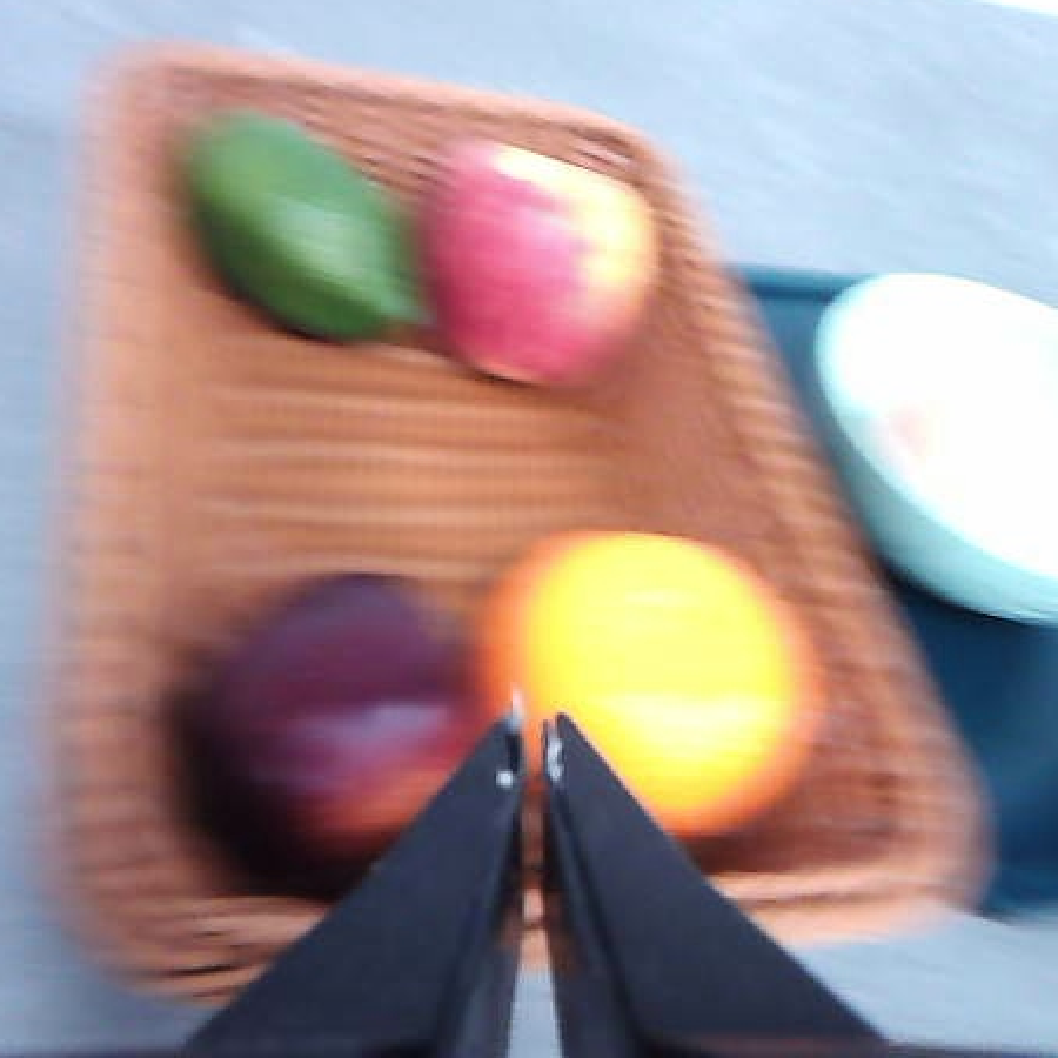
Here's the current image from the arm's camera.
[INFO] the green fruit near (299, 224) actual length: 92 mm.
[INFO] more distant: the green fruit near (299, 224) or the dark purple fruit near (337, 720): The green fruit.
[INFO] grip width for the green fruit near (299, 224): 55 mm.
